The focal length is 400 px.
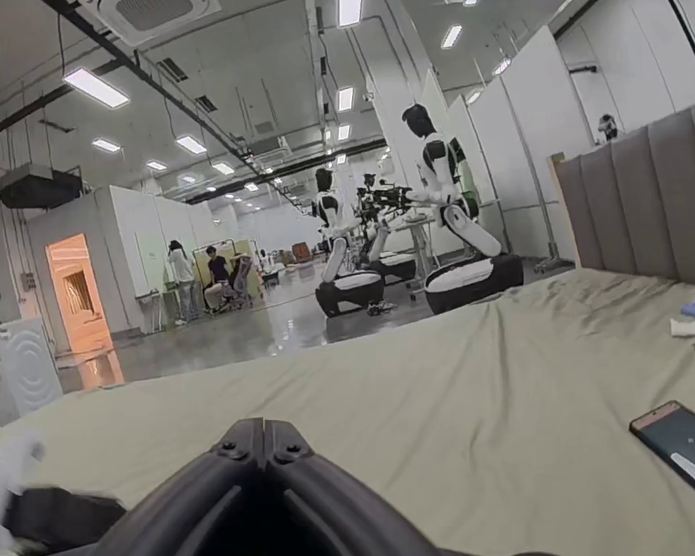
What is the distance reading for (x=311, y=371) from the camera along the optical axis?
101.2 centimetres

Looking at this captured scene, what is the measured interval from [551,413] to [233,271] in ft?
24.894

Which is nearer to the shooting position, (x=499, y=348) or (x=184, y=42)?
(x=499, y=348)

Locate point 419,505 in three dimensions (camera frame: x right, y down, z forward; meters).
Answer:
(0.089, 0.247, 0.396)

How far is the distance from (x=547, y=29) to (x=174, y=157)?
26.082 ft

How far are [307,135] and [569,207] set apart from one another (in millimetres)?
8429

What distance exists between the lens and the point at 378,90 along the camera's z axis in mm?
6268

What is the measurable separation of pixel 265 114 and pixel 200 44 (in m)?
2.724

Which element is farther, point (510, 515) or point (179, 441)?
point (179, 441)

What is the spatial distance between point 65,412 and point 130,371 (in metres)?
3.510

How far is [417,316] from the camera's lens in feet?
11.096

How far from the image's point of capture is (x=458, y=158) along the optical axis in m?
2.725

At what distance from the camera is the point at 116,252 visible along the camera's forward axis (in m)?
6.877

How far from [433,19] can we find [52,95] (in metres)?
7.538

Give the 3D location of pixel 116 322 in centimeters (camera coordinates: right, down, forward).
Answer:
(-459.3, 96.5, 704.7)

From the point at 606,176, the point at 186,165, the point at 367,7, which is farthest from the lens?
the point at 186,165

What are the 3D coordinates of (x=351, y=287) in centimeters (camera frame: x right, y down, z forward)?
(4.0, 10.3, 418.0)

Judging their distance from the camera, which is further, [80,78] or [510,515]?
[80,78]

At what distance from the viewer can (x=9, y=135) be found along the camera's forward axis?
5.979 meters

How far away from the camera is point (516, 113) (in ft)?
10.787

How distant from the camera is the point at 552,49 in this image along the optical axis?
92.21 inches

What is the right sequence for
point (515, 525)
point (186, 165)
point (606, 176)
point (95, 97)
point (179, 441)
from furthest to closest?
point (186, 165) → point (95, 97) → point (606, 176) → point (179, 441) → point (515, 525)

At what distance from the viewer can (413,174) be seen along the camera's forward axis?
636.8cm
